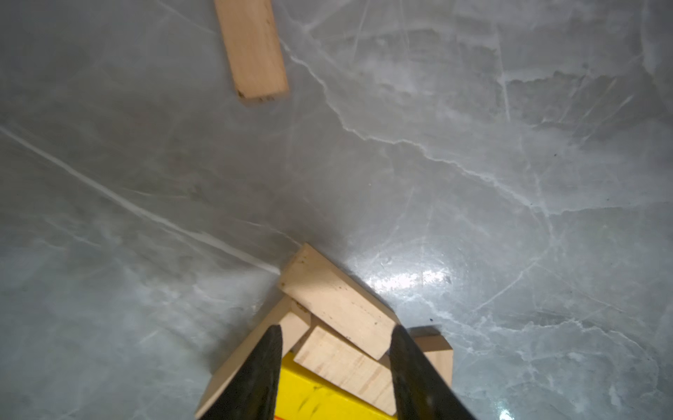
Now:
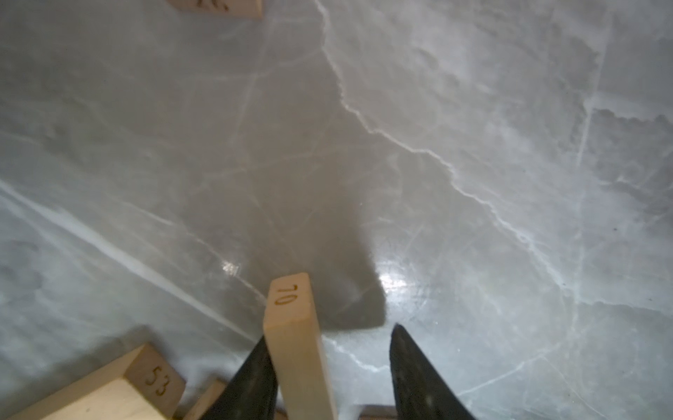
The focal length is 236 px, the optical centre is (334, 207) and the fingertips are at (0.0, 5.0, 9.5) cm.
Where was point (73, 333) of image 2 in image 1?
[215, 309]
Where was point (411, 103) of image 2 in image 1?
[385, 115]
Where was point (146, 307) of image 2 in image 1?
[254, 282]
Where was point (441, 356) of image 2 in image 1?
[454, 279]
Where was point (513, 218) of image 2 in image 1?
[475, 167]
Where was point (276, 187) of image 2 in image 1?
[316, 187]
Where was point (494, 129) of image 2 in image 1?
[442, 114]
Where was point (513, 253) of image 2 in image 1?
[483, 191]
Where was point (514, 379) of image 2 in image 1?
[520, 287]
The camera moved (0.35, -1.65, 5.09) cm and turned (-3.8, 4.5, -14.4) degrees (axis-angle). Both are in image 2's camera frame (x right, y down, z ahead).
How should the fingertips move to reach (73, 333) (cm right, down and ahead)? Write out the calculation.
Same point in image 1: (215, 309)
Lens distortion: small
With the camera's turn undone = (215, 309) rotated by (3.8, -4.5, 14.4) degrees = (173, 260)
Shift in x = 173 - 73 = 100 px
Pixels from centre = 173 - 334 = -161 px
Depth = (focal length × move right - pixels from centre × move ahead) / shift = (236 × 0.35 - (-161) × 5.09) / 100 = (82.6 - (-819.49)) / 100 = 902.09 / 100 = 9.0 cm
Right of the camera ≈ -10.0 cm
Down from the camera ≈ 4.5 cm
From the fingertips = (right, down, depth) - fingertips = (-10.0, 4.5, 9.0) - (0.0, 5.0, 9.5) = (-10.0, -0.5, -0.5) cm
Between the fingers? no
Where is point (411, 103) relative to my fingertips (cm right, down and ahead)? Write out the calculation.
Same point in image 1: (385, 115)
Lens distortion: small, but non-square pixels can throw off triangulation
Depth ≈ 8.2 cm
Right of the camera ≈ 2.7 cm
Down from the camera ≈ -3.4 cm
From the fingertips = (right, down, depth) - fingertips = (2.7, -3.4, 8.2) - (0.0, 5.0, 9.5) = (2.7, -8.4, -1.3) cm
Between the fingers? no
